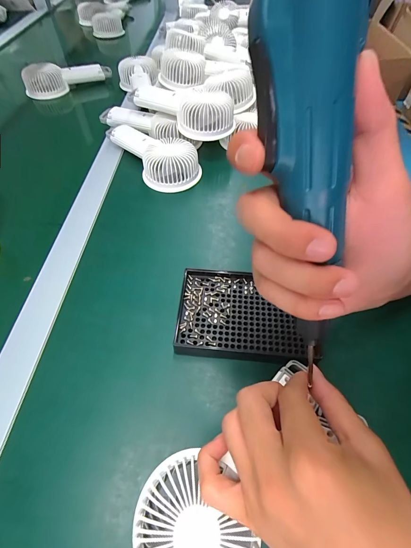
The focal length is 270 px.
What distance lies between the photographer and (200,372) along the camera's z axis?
26.2 cm

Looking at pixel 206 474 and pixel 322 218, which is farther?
pixel 206 474

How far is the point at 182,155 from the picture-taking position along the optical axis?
1.299 feet

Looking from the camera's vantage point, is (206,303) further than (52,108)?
No

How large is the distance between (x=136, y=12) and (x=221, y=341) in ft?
4.342

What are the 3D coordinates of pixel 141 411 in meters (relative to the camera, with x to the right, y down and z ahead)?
(-0.058, 0.123, 0.243)

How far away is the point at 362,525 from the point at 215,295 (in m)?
0.199

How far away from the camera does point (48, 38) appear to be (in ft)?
3.110

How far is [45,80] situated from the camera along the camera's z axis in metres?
0.554

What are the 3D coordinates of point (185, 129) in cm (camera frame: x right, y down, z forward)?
(-2.9, -21.7, 40.8)

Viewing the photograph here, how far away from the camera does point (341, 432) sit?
0.168 metres

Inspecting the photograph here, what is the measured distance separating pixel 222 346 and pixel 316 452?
0.134 meters

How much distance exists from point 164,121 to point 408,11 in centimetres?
250.9

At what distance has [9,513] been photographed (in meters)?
0.203

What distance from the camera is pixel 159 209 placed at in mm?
382

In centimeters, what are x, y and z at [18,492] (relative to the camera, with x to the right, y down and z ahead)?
(-14.5, 16.9, 21.0)

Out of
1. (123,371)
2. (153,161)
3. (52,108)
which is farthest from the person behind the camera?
(52,108)

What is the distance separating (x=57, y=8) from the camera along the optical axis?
101.7 cm

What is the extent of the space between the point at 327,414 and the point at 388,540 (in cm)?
6.2

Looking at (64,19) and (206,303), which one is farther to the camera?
(64,19)

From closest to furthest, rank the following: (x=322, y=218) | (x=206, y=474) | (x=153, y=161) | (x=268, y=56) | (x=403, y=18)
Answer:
(x=268, y=56) → (x=322, y=218) → (x=206, y=474) → (x=153, y=161) → (x=403, y=18)

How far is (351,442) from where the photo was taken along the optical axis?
16.1cm

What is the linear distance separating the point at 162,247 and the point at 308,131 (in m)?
0.252
